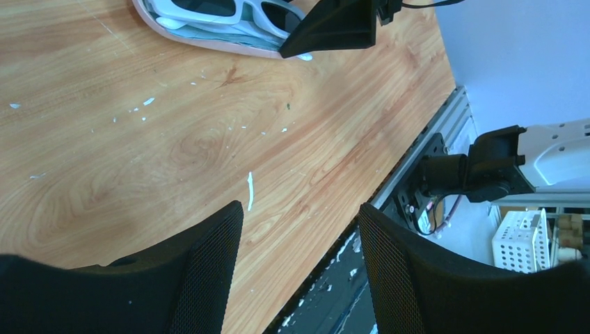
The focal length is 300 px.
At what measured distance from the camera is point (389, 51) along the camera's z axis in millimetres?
450

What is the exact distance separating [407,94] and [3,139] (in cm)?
47.3

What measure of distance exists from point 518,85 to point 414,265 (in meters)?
0.709

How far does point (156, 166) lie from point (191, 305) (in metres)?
0.154

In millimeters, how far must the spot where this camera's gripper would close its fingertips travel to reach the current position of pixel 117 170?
129

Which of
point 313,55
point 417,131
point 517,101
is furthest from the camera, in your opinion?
point 517,101

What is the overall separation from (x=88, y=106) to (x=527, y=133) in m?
0.447

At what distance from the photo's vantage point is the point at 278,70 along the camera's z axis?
0.296 meters

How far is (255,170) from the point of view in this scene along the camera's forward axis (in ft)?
0.887

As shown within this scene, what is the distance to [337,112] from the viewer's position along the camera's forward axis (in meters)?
0.356

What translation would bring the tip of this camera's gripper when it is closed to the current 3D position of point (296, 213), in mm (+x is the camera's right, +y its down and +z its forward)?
(-4, 25, 152)

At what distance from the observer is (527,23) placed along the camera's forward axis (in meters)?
0.548

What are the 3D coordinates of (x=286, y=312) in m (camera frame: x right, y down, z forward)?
(-0.014, 0.137, 0.288)

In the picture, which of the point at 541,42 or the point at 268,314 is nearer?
the point at 268,314

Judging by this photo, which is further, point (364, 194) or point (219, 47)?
point (364, 194)

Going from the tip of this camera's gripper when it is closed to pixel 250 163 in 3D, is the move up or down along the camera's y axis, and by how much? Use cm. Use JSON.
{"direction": "up", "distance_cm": 2.5}

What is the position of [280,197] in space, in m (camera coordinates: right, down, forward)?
(-0.019, 0.027, 0.288)

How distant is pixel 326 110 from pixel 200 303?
0.927 ft

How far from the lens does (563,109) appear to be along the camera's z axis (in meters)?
0.589

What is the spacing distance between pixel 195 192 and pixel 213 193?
1.5cm

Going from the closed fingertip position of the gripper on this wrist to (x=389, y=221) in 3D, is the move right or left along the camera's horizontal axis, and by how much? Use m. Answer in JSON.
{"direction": "right", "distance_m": 0.035}

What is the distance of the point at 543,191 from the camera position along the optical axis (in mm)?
702

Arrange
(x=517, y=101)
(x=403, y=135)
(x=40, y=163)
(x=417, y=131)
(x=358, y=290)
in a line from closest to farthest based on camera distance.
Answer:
(x=40, y=163)
(x=358, y=290)
(x=403, y=135)
(x=417, y=131)
(x=517, y=101)

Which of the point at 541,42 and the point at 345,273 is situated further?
the point at 541,42

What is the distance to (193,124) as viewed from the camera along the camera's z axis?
0.764 ft

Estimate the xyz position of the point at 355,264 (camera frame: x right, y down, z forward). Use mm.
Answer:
(67, 114, 362)

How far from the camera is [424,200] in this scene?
48.2 cm
